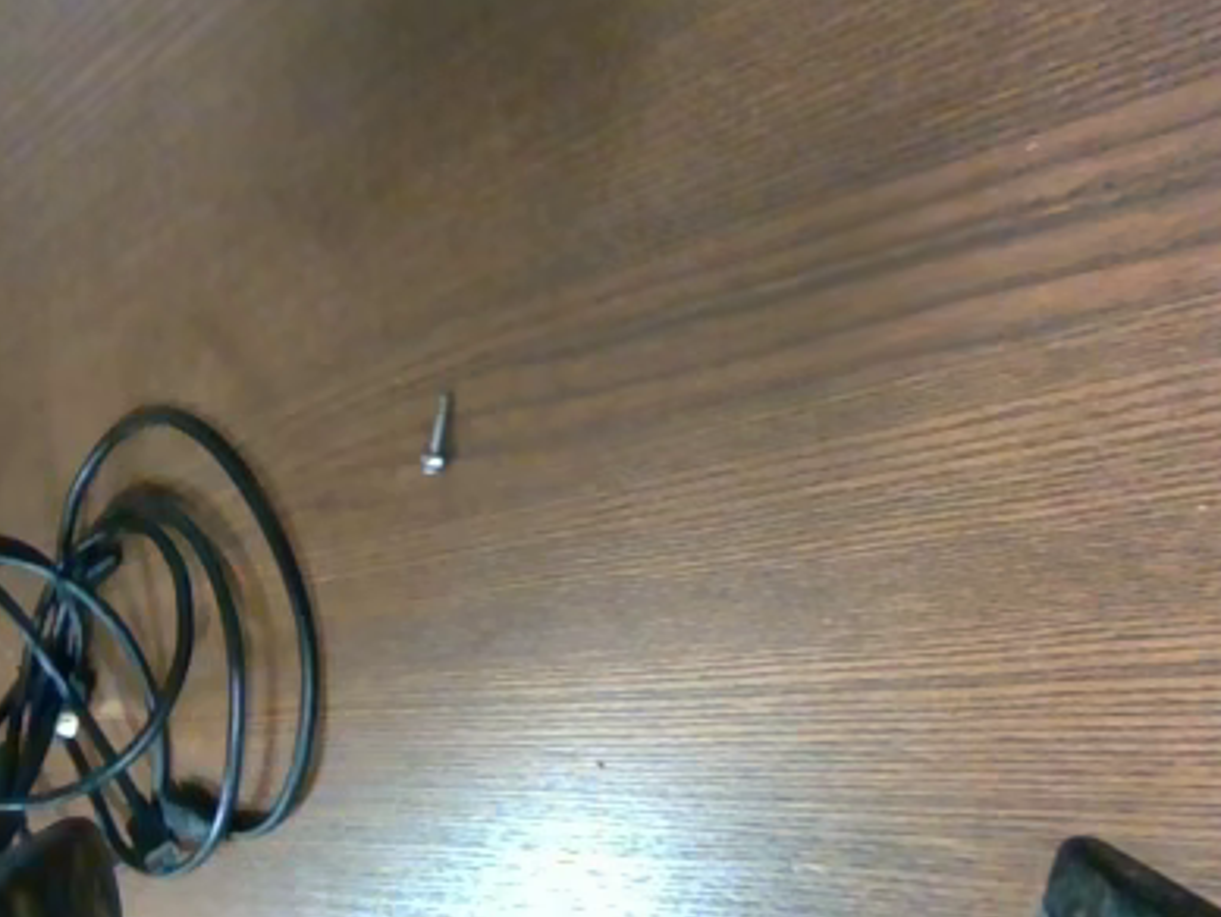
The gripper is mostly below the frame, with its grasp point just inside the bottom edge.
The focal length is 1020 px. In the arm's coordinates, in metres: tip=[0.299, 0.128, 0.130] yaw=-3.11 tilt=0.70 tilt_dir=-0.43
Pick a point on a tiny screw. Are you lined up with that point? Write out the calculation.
Tiny screw: pixel (441, 431)
Where the gripper would land, going straight down: (1010, 626)
Error right in the picture: about -0.160 m
Error up in the picture: about 0.034 m
Picture right, in the arm's axes = (cos(yaw), sin(yaw)) = (cos(-3.11), sin(-3.11)) = (-1.000, -0.032)
Picture up, in the arm's axes = (-sin(yaw), cos(yaw)) = (0.032, -1.000)
Move = error right * picture right + error up * picture up = -0.160 * (-1.000, -0.032) + 0.034 * (0.032, -1.000) = (0.161, -0.029) m
Goal = tip + move = (0.299, 0.128) + (0.161, -0.029) = (0.460, 0.099) m
Distance to move = sqrt(0.161^2 + (-0.029)^2) = 0.164 m
Lined up (within 0.02 m)? 0.164 >= 0.02, so no
